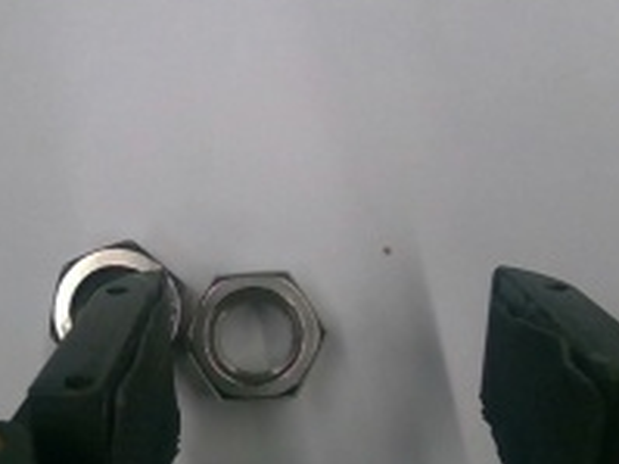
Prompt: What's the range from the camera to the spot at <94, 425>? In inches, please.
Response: 2.5 inches from the camera.

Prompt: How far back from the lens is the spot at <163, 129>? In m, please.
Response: 0.124 metres.

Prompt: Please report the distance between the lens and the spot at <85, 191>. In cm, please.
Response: 12.1 centimetres or so.

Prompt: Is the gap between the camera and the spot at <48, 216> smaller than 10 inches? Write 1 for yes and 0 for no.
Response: 1

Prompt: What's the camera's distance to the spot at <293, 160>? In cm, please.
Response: Maybe 12.4 centimetres.

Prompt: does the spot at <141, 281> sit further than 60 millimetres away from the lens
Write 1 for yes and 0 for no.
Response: 1

